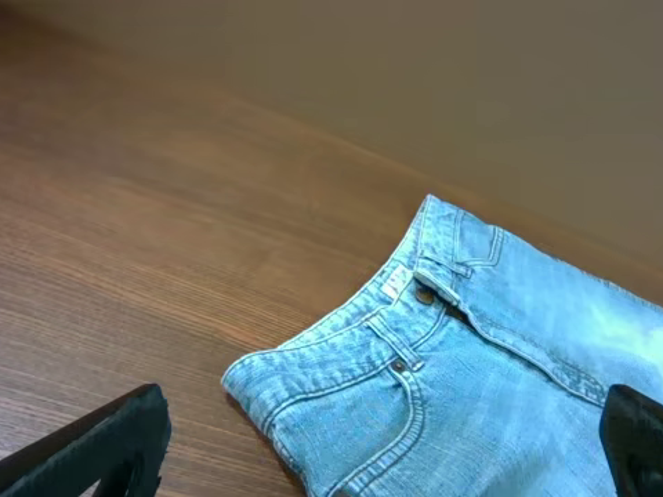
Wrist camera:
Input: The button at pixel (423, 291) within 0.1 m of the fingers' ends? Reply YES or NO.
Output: NO
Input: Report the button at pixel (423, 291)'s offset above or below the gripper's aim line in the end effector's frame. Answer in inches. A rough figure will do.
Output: down 5 in
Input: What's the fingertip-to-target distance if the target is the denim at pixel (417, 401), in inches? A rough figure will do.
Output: 8 in
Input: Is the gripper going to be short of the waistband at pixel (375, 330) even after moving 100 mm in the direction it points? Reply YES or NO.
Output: YES
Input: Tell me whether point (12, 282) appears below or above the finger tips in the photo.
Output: above
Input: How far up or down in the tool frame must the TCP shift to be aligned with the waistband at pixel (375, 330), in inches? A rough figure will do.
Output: down 5 in
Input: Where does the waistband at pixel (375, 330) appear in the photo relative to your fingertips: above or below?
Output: above
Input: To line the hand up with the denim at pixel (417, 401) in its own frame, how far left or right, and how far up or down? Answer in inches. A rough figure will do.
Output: right 1 in and down 6 in
